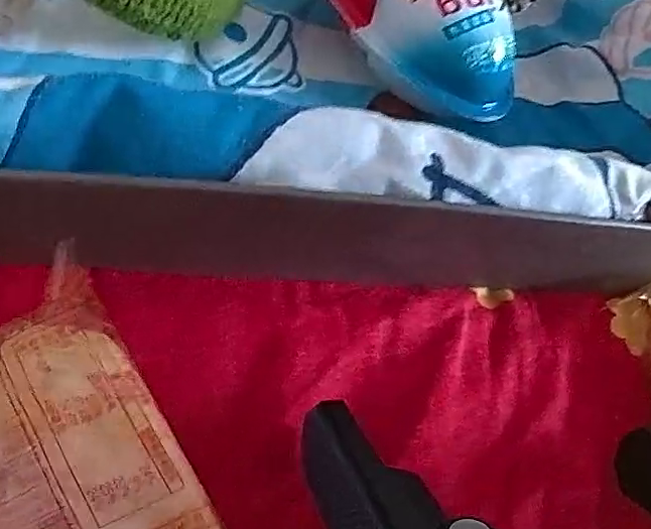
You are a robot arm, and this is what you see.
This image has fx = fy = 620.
Q1. Does the point at [391, 315] fall at a range of less than 30 cm from the camera?
A1. Yes.

Q2. What's the camera's distance to the point at [292, 523]?
A2. 12.2 cm.

Q3. Report the depth value at the point at [493, 281].
A3. 16.0 cm.

Q4. how far away is the point at [429, 262] from the camera in this shot
A4. 14.5 cm.

Q5. Which is the more faraway one, the point at [326, 431] or the point at [458, 161]?
A5. The point at [458, 161].

Q6. Quick one: depth of the point at [370, 498]?
A6. 9.3 cm.

Q7. Distance from the point at [429, 262] to the point at [493, 281]?
A7. 2.5 cm.

